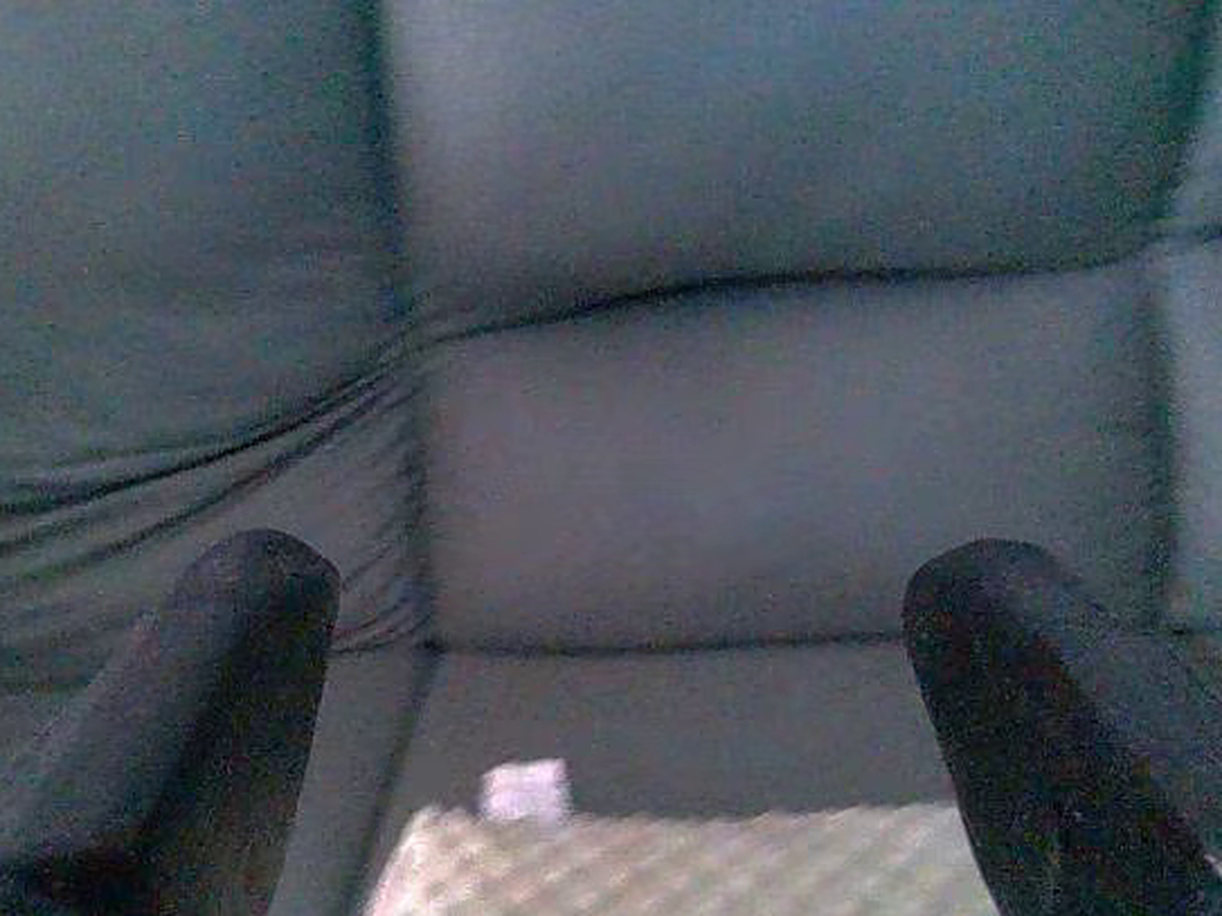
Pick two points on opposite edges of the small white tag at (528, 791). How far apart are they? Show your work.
True size ≈ 5.8 cm
Opposite edges: (480, 791), (570, 791)
Size in pixels = 570 − 480 = 90 px
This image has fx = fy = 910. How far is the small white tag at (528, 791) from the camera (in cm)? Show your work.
Distance = focal length × true size ÷ size in pixels = 910 × 5.8 ÷ 90 = 58.6 cm
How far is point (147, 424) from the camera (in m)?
0.649
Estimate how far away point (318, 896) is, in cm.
51.3
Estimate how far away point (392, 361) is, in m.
0.697
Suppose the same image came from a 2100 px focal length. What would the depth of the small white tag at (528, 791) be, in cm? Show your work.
Distance = focal length × true size ÷ size in pixels = 2100 × 5.8 ÷ 90 = 135.3 cm
